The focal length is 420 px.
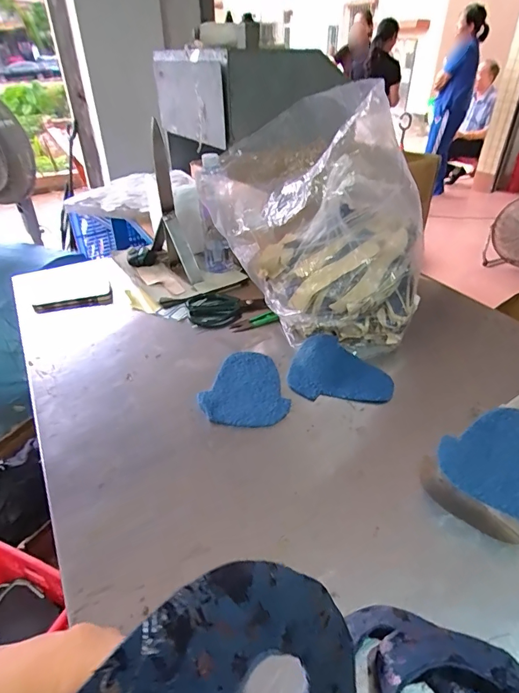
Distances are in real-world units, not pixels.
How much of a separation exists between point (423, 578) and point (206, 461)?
0.26m

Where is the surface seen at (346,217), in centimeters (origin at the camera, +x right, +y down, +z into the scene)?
(15.7, -23.1, 74.8)

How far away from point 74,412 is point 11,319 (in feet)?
4.00

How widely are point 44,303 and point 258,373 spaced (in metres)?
0.47

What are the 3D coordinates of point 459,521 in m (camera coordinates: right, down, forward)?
(0.218, 0.190, 0.454)

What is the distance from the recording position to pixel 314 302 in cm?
68.0

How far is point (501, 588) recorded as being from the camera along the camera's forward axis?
39.5 cm

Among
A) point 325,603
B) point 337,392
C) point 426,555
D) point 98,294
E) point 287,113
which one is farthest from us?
point 98,294

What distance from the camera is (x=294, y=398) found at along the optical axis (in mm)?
605

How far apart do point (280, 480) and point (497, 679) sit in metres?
0.25

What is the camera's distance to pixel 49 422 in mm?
570

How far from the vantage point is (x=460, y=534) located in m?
0.44

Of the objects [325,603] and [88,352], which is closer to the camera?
[325,603]

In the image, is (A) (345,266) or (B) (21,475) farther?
(B) (21,475)

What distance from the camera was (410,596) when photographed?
0.39 meters

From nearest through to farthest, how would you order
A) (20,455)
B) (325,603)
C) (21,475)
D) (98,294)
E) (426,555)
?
(325,603)
(426,555)
(98,294)
(21,475)
(20,455)

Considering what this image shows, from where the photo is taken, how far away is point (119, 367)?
669mm

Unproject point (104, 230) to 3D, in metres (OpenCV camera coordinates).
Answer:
(-0.793, -0.592, 2.130)

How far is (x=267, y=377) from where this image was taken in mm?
640

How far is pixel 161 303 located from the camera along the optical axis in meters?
0.83

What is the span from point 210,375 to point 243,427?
0.12 meters
